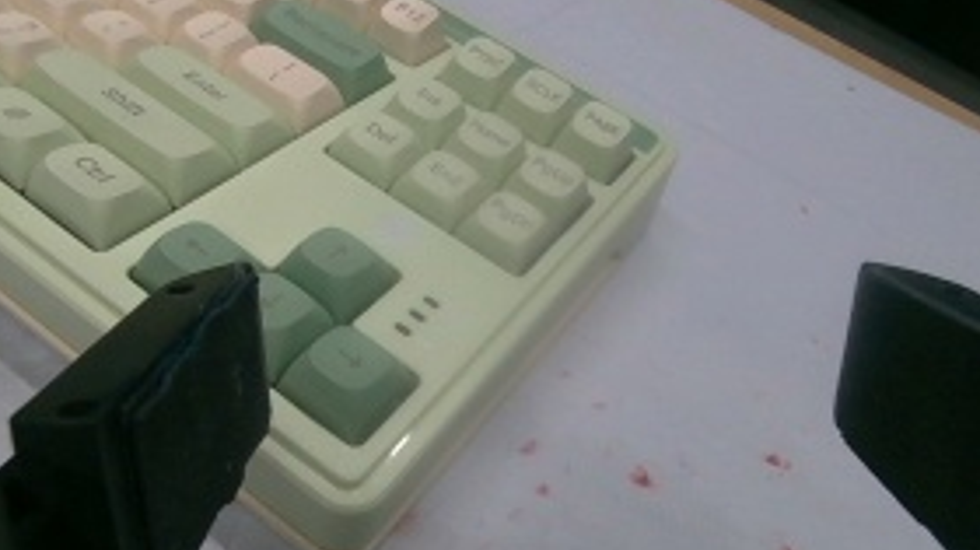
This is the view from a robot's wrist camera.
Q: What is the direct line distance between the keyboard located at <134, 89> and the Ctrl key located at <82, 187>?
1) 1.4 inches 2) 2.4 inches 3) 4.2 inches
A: 1) 1.4 inches
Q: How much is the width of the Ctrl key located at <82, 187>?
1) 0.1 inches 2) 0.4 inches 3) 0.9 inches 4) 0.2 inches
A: 3) 0.9 inches
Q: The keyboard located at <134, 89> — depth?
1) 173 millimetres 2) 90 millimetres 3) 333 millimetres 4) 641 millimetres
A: 1) 173 millimetres
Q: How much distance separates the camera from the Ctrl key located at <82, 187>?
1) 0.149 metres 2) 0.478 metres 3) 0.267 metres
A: 1) 0.149 metres
